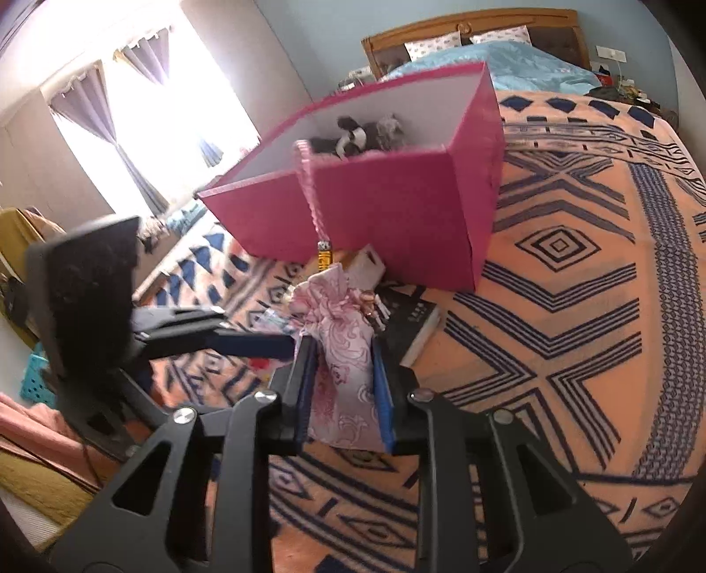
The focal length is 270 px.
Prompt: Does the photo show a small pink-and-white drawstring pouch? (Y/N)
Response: Y

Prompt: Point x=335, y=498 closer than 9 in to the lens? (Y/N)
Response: Y

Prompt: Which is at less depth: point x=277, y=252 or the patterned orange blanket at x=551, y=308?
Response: the patterned orange blanket at x=551, y=308

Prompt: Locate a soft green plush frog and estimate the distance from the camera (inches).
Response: The camera can't see the soft green plush frog from here.

